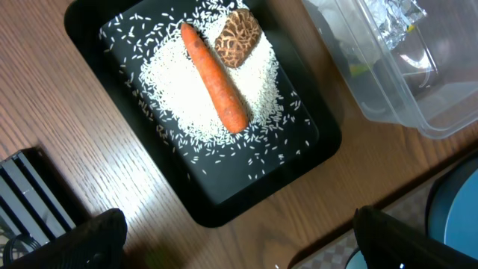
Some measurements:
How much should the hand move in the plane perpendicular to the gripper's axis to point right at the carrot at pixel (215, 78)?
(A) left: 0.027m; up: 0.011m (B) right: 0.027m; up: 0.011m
(A)
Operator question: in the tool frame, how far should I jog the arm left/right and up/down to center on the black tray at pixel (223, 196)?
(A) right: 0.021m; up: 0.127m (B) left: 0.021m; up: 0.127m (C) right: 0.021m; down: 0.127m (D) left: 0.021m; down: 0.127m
(D)
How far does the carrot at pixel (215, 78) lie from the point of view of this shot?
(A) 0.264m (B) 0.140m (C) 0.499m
(A)
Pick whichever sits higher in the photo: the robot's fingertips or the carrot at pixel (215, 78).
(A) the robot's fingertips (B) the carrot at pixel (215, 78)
(B)
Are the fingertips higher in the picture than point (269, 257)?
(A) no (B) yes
(B)
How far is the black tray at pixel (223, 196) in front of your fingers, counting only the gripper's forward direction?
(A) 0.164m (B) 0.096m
(A)
